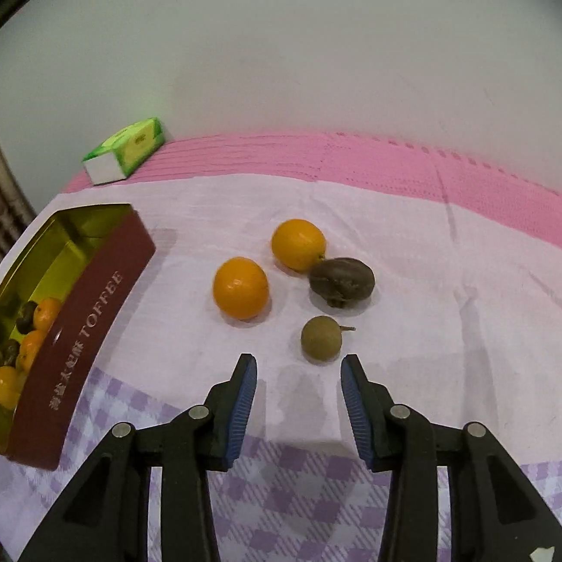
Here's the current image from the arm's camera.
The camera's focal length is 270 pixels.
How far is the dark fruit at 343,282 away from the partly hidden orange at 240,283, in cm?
6.0 centimeters.
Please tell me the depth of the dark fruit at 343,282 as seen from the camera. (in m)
0.153 meters.
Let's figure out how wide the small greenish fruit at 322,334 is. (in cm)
2.3 centimeters.
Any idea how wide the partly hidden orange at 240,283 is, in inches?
1.4 inches.
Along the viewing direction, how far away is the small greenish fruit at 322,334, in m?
0.142 meters.
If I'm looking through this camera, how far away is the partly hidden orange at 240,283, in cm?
15.4 centimeters.
